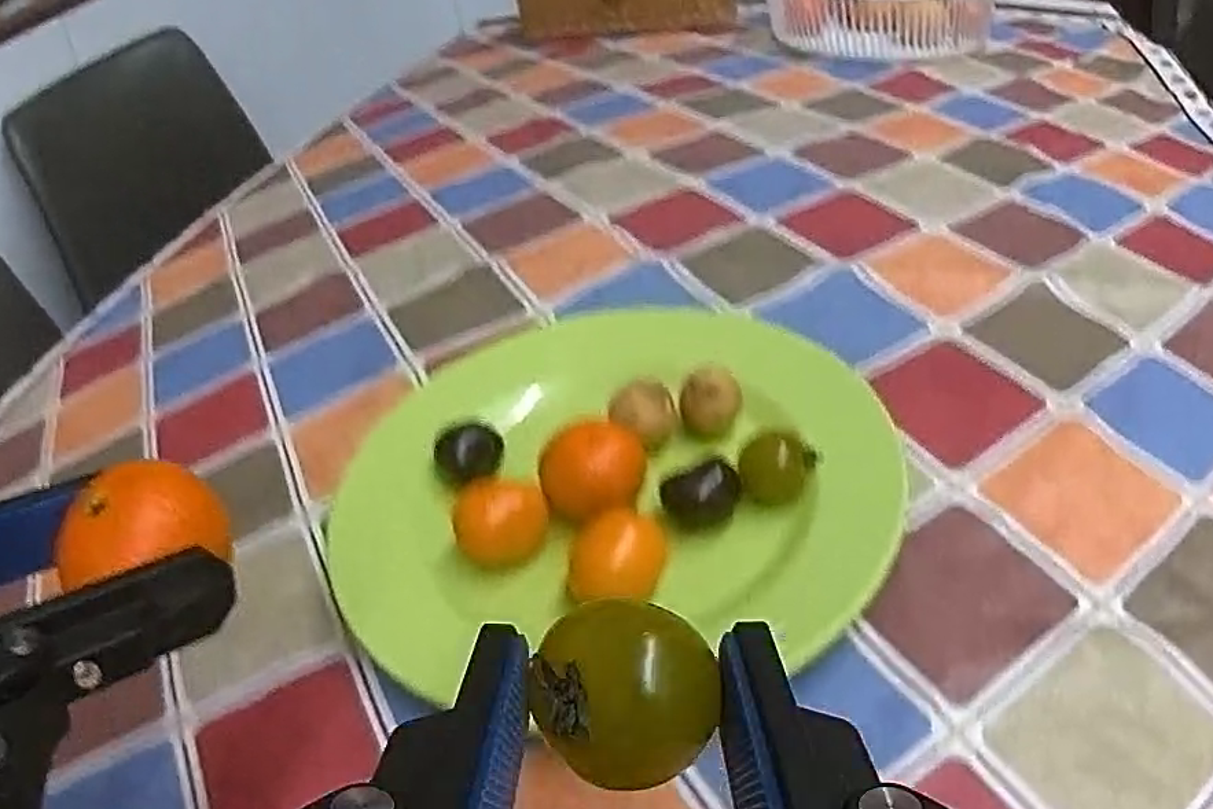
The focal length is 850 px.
(1) Suppose I mirror this picture across its vertical axis. Would the green plate at <831, 573> then appear on the left or right?
Solution: Left.
(2) If this photo were printed and then turned round through a full circle, which side would the green plate at <831, 573> be on, right or left?
Solution: Right.
